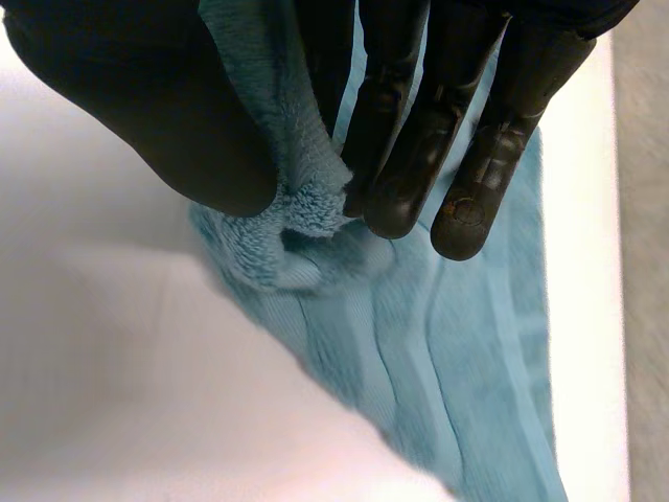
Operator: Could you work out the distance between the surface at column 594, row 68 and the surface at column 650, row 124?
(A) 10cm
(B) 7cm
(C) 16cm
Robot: A
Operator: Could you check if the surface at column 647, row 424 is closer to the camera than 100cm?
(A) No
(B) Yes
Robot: B
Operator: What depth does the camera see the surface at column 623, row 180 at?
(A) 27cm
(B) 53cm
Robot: B
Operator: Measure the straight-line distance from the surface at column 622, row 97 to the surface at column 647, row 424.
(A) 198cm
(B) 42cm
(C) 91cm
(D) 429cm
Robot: B
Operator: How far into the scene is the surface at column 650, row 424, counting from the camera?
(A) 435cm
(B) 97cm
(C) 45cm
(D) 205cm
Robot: C
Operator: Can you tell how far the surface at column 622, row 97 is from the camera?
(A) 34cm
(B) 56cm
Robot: B
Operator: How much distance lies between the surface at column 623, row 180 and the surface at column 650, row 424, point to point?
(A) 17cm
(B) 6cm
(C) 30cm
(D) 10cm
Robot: C
